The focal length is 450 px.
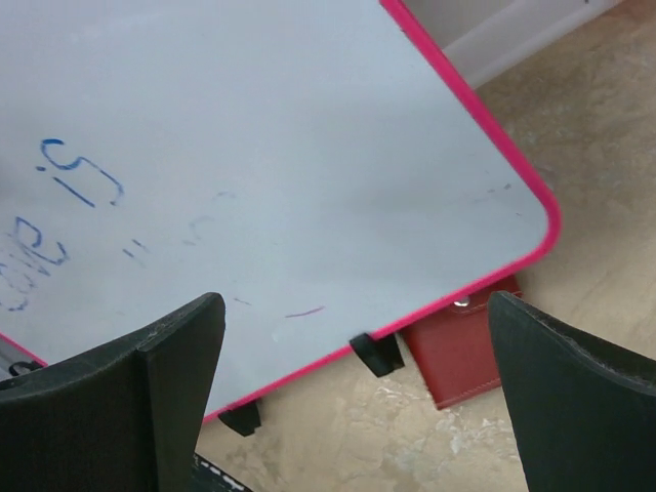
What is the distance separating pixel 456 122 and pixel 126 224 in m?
0.20

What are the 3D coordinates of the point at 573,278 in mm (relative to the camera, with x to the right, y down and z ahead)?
(136, 18, 235)

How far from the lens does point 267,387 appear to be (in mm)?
322

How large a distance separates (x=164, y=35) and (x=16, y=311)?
264 millimetres

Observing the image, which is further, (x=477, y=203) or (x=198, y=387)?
(x=477, y=203)

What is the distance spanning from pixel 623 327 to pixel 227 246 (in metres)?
0.22

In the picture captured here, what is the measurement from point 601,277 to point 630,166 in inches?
2.36

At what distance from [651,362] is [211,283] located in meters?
0.24

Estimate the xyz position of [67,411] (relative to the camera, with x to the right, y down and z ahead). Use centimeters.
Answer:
(-4.1, 2.6, 7.2)

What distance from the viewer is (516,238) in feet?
0.66

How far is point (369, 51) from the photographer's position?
0.18 metres

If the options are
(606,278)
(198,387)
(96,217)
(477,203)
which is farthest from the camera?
(96,217)

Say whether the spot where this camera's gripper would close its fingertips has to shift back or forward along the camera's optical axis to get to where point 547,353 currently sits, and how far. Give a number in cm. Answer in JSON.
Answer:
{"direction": "back", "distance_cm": 5.1}

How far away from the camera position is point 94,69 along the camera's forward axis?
0.730 feet

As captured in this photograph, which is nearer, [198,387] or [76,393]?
[76,393]

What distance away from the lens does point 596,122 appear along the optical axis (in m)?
0.23

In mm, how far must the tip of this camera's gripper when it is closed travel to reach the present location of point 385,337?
132

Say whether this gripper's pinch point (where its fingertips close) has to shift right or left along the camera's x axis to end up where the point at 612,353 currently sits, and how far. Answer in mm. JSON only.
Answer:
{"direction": "right", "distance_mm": 49}

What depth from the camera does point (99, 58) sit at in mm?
219

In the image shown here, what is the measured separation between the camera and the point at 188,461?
0.393 feet

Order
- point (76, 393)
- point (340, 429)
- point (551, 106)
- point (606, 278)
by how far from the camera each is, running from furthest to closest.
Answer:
point (340, 429) → point (551, 106) → point (606, 278) → point (76, 393)

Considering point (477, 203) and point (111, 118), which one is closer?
point (477, 203)

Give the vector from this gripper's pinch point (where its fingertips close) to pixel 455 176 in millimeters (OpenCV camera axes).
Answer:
(48, -49, 47)

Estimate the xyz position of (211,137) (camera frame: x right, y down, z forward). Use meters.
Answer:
(-0.057, -0.053, 0.224)

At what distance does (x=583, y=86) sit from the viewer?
9.26 inches

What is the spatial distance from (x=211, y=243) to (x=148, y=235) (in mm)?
42

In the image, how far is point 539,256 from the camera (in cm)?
20.5
